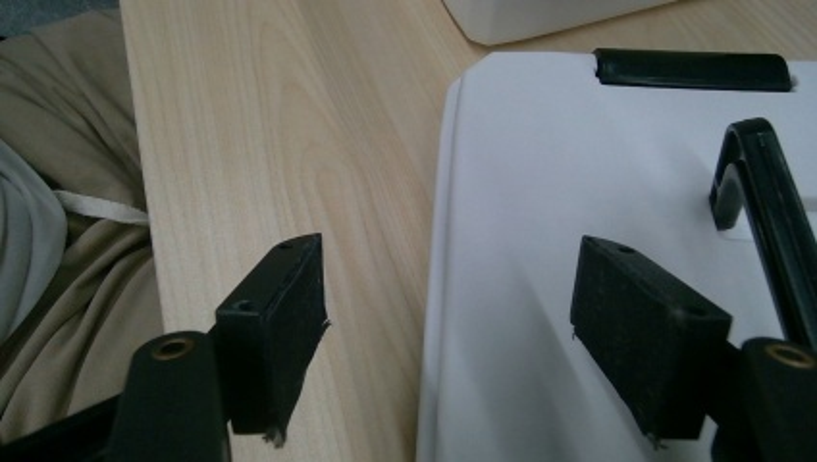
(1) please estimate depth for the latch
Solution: About 155 millimetres.
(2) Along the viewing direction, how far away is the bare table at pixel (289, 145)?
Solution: About 182 millimetres.
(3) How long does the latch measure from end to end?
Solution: About 69 millimetres.
